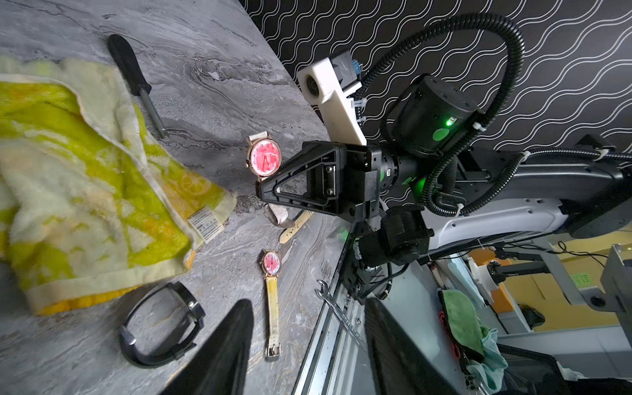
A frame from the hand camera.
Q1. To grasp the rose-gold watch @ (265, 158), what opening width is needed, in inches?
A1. 1.1 inches

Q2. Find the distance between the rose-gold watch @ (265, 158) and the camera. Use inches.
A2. 7.4 inches

